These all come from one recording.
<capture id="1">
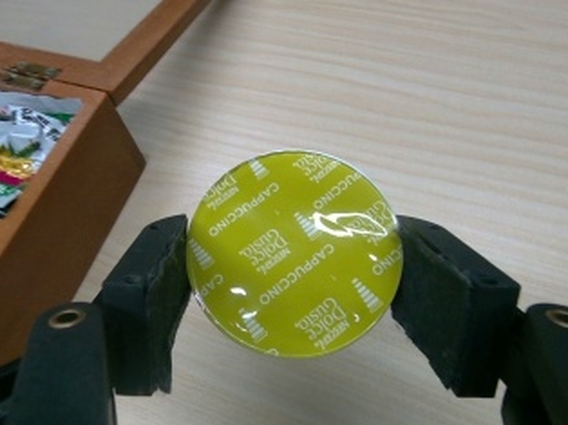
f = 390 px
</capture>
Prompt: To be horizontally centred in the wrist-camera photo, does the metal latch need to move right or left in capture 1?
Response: right

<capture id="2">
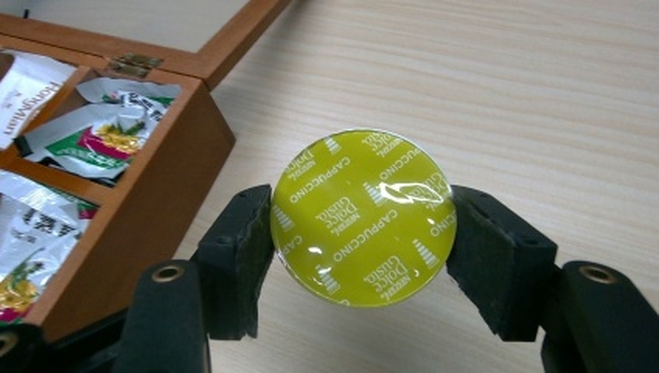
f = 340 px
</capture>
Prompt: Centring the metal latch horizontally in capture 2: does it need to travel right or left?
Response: right

